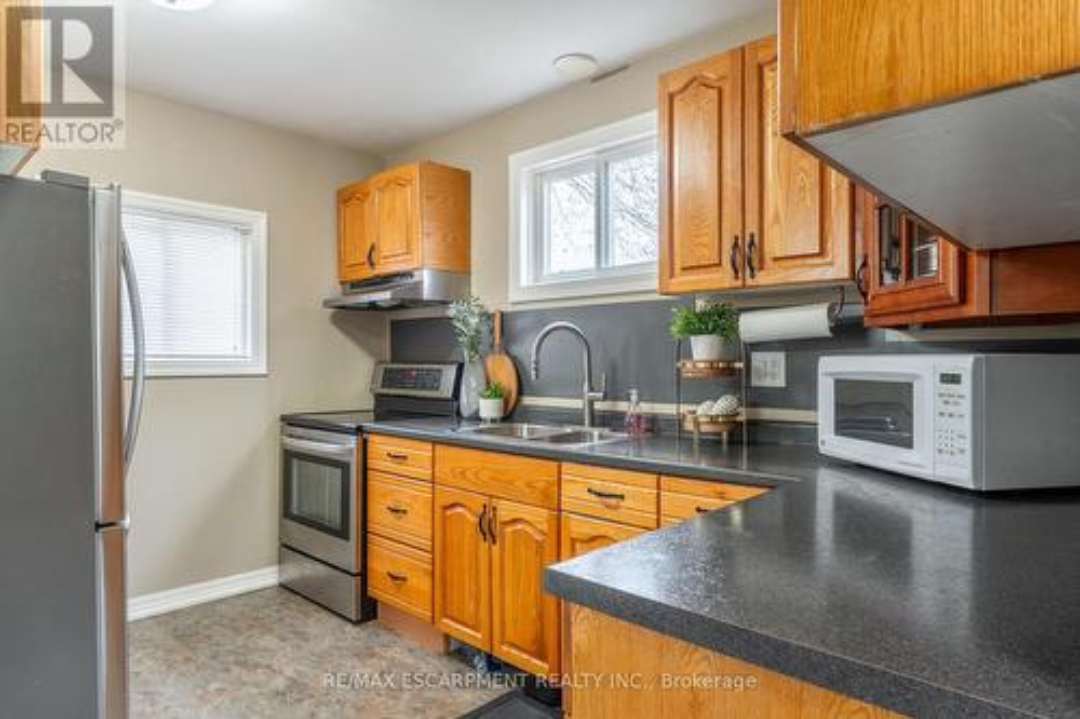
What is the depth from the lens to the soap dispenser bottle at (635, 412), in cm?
259.8
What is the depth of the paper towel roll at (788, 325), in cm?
205.7
